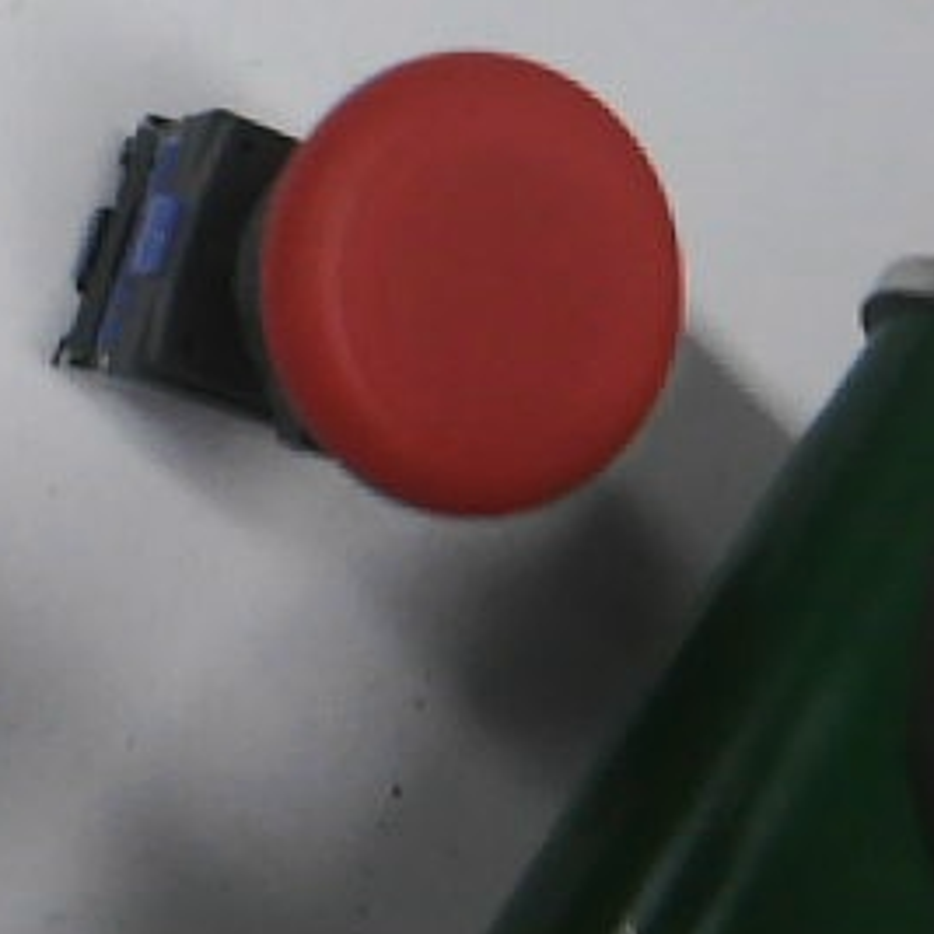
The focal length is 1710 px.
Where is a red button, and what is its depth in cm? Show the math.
Position in the image: (467, 243)
Edge pixels: (470, 54), (470, 512)
Span in pixels = 512 − 54 = 458 px
Actual span ≈ 3.9 cm
Distance = focal length × actual span ÷ span in pixels = 1710 × 3.9 ÷ 458 = 14.6 cm
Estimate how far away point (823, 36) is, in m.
0.254
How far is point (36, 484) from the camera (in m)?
0.204
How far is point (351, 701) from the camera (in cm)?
21.8
